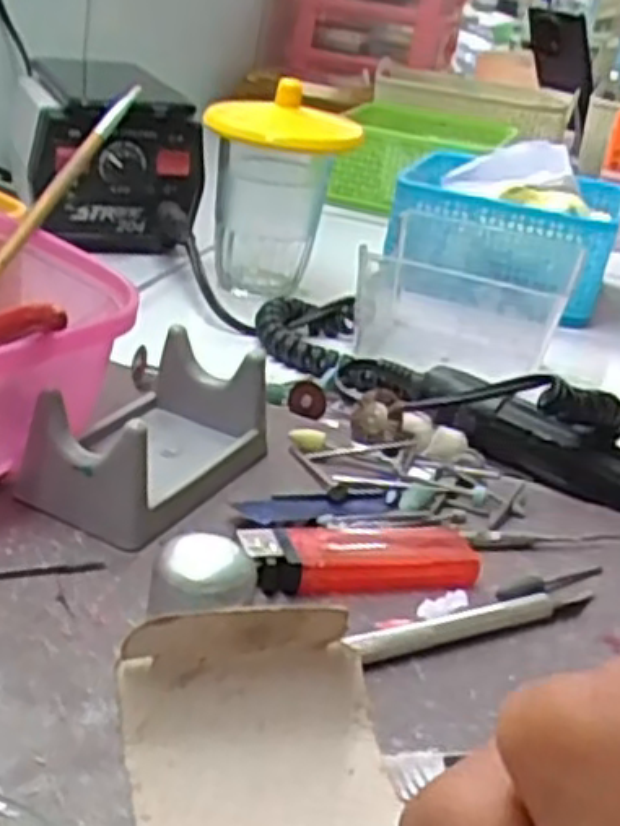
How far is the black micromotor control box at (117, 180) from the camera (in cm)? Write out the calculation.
Opposite edges: (104, 61), (104, 252)
Physical size ≈ 12.1 cm
Size in the image = 252 - 61 = 191 px
Focal length ≈ 1020 px
Distance from the camera = focal length · physical size / size in the image = 1020 · 12.1 / 191 = 64.6 cm
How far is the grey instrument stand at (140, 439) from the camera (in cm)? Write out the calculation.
Opposite edges: (40, 511), (259, 351)
Physical size ≈ 9.9 cm
Size in the image = √((259 - 40)² + (511 - 351)²) = 271 px
Distance from the camera = focal length · physical size / size in the image = 1020 · 9.9 / 271 = 37.3 cm
